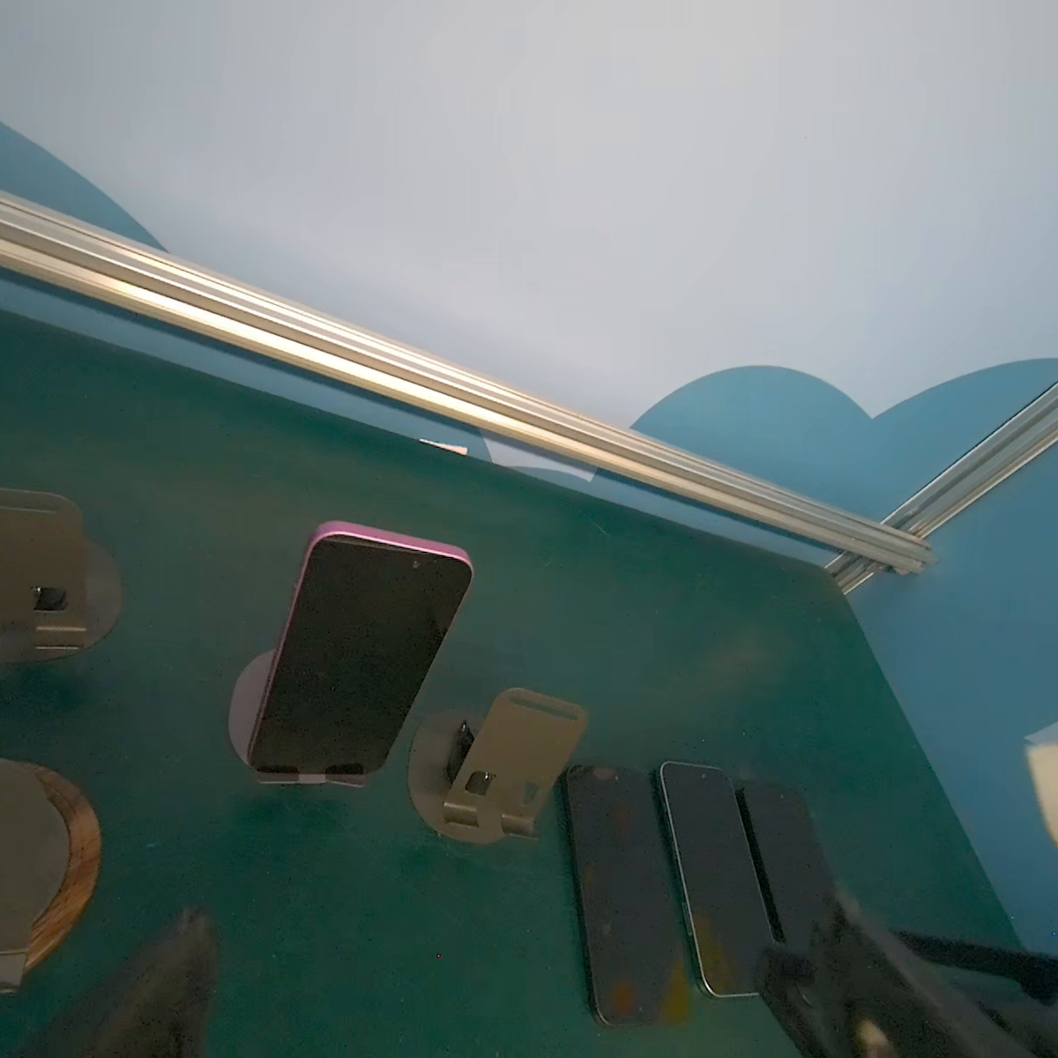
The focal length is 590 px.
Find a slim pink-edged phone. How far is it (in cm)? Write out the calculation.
Location: (382, 585)
Endpoints: (281, 635), (423, 679)
Size in pixels = sqrt((423 - 281)**2 + (679 - 635)**2) = 149 px
Actual size ~ 6.7 cm
Depth = focal length * actual size / size in pixels = 590 * 6.7 / 149 = 26.5 cm
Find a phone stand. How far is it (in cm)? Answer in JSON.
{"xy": [482, 777], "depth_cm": 33.1}
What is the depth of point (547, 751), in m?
0.328
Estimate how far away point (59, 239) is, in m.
0.357
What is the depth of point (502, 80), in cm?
36.1
